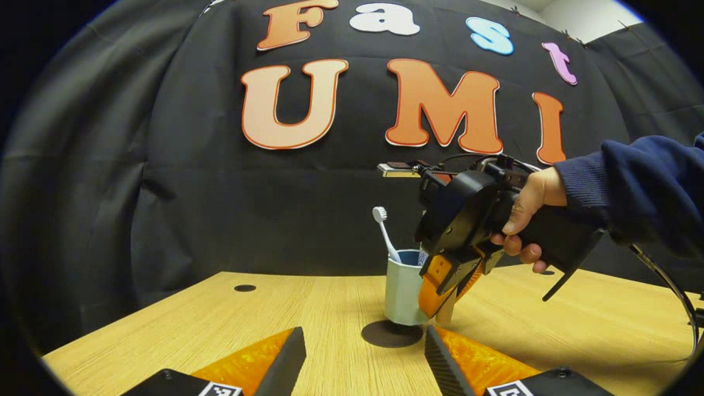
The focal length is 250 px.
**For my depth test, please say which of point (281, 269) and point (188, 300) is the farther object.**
point (281, 269)

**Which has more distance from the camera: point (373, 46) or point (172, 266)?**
point (373, 46)

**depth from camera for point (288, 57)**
~675 mm

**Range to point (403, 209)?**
~710 mm

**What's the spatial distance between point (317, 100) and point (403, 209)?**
~444 mm

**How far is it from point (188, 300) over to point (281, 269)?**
~321 mm

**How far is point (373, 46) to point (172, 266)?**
~979 mm

